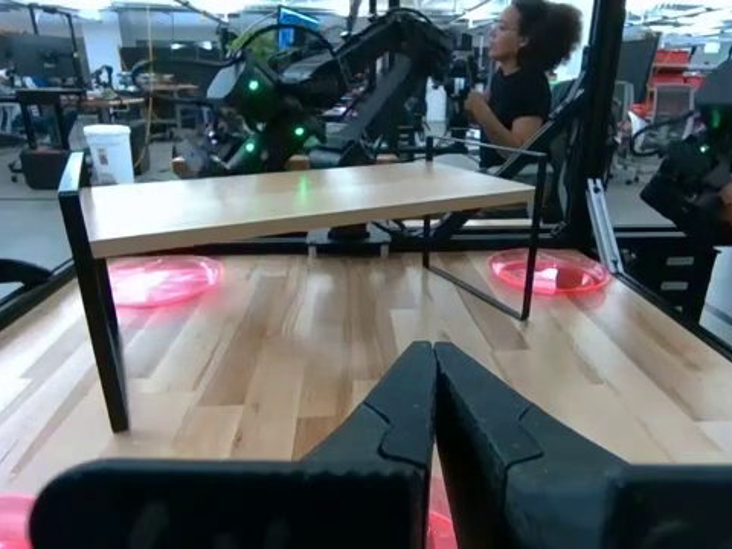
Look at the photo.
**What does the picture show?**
A robot gripper faces a wooden worktable holding a small shelf with black metal legs and some pinkish-red translucent discs, with robot arms and a person in an office-like space behind it.

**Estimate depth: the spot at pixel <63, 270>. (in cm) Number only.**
65.4

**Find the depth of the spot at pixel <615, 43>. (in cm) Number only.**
66.5

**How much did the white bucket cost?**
Can't tell from the photo.

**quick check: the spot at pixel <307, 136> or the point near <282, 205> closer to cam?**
point near <282, 205>

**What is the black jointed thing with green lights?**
It is a robot arm.

